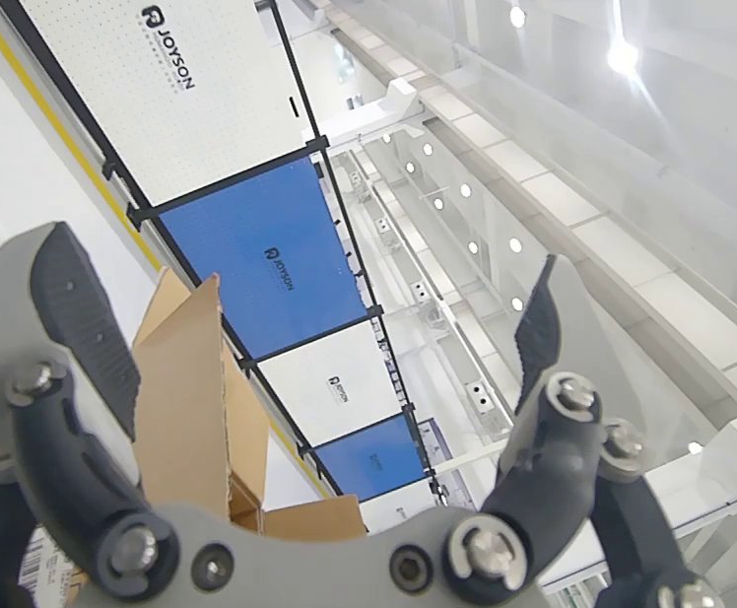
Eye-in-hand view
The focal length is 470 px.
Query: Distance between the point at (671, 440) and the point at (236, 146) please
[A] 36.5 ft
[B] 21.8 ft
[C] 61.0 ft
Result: [B] 21.8 ft
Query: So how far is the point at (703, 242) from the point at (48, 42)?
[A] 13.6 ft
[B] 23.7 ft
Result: [B] 23.7 ft
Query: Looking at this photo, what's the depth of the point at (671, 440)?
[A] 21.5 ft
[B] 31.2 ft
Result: [A] 21.5 ft
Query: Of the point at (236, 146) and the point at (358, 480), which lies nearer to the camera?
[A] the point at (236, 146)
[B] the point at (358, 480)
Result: [A] the point at (236, 146)
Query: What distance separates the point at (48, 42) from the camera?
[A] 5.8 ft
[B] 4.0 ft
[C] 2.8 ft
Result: [A] 5.8 ft
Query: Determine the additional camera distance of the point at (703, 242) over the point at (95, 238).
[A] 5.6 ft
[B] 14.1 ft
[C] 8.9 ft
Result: [B] 14.1 ft
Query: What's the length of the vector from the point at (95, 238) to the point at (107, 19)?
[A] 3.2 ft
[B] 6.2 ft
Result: [A] 3.2 ft
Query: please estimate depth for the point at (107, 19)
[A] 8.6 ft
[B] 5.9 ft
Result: [B] 5.9 ft
